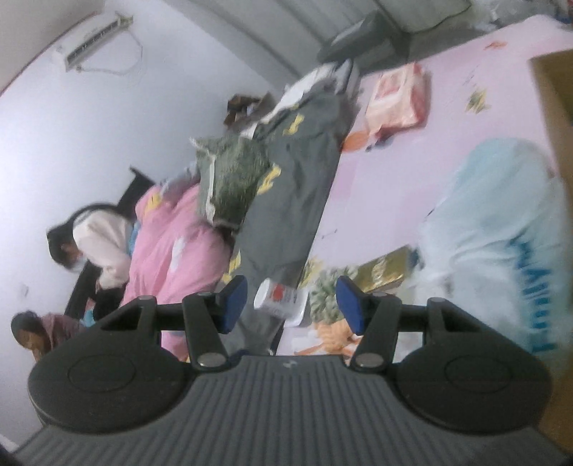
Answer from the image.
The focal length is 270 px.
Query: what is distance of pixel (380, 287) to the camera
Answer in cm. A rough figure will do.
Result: About 30 cm from the camera.
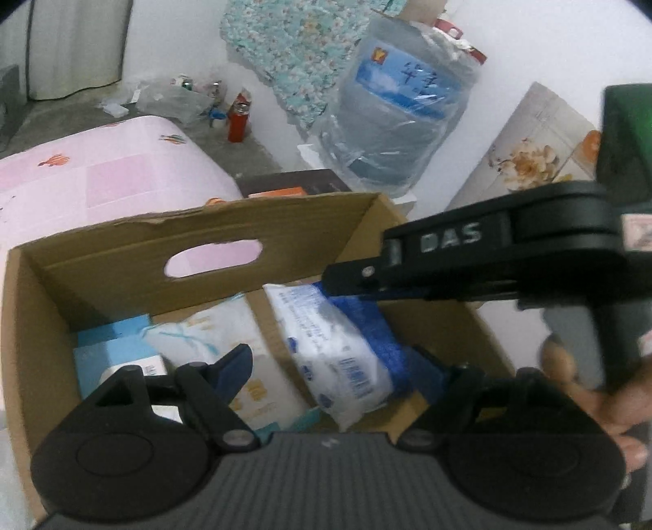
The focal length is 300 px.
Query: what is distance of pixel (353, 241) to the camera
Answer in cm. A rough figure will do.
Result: About 28 cm from the camera.
